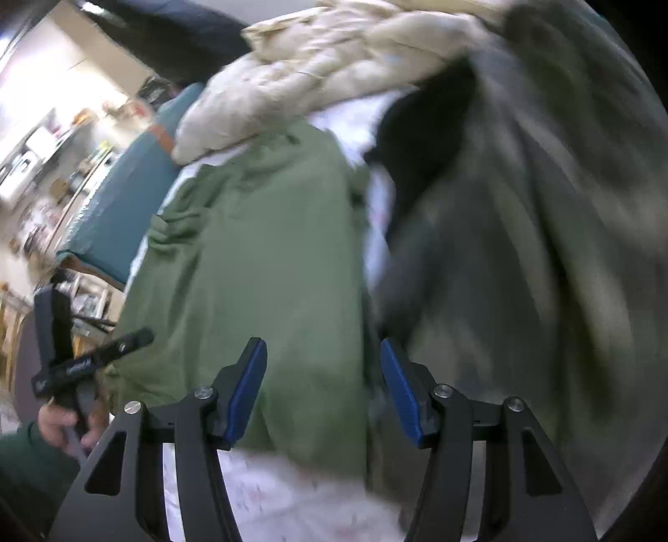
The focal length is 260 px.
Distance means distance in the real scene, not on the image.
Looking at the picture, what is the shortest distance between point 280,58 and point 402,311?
2.226 feet

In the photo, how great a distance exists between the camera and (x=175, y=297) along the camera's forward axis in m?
0.332

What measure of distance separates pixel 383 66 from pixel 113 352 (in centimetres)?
61.1

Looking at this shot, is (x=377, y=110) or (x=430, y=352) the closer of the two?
(x=430, y=352)

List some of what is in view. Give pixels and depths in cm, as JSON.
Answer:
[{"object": "pants", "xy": [272, 259], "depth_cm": 27.2}, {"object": "grey garment", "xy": [522, 250], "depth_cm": 10.2}]

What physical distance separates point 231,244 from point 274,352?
15.8cm

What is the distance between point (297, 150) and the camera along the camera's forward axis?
33.0 cm

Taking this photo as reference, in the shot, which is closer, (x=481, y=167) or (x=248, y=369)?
(x=248, y=369)

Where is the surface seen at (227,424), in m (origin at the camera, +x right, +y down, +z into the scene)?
(-0.029, 0.044, 0.063)

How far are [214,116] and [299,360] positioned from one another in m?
0.588

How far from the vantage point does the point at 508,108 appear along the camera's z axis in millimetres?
90

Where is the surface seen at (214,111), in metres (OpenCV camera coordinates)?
(-0.269, -0.394, 0.480)

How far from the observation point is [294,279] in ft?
0.804

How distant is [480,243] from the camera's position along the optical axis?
121mm

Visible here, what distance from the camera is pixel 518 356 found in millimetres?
103

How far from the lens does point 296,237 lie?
0.267 m

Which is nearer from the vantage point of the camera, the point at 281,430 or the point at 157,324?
the point at 281,430

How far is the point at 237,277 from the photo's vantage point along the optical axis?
28.6 centimetres
